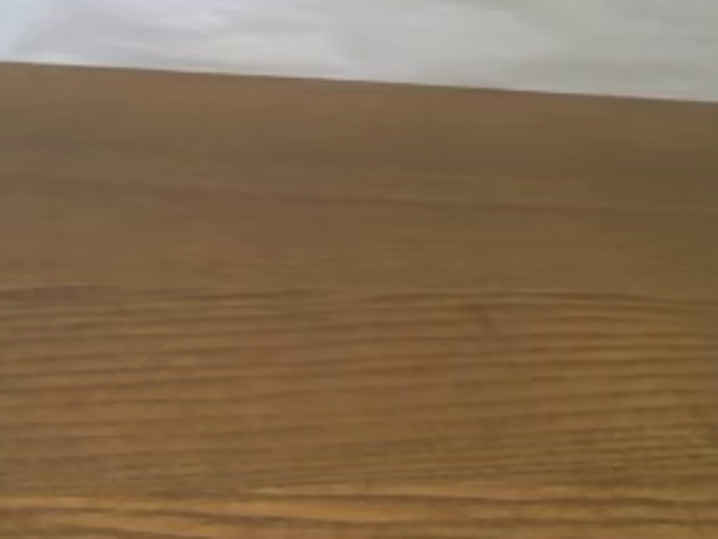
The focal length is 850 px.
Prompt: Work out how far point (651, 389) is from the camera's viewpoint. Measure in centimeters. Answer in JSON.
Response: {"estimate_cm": 38.0}

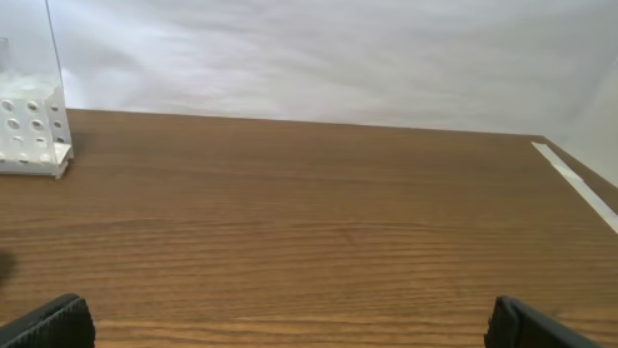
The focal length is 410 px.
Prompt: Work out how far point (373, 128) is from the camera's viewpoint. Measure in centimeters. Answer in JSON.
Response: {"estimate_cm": 65.6}

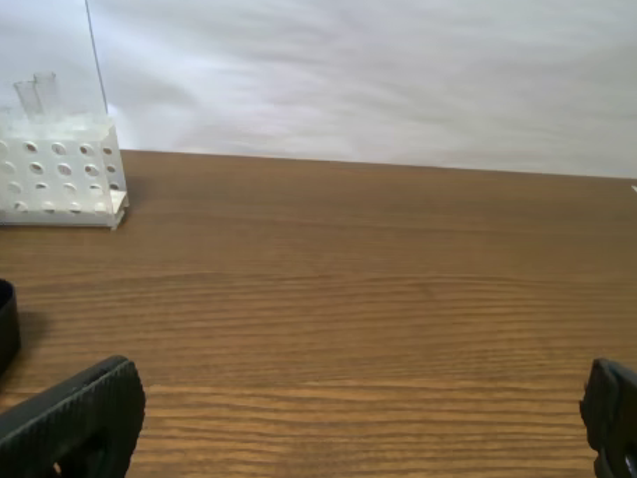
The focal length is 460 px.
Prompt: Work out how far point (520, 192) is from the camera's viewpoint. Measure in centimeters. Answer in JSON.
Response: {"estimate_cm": 59.2}

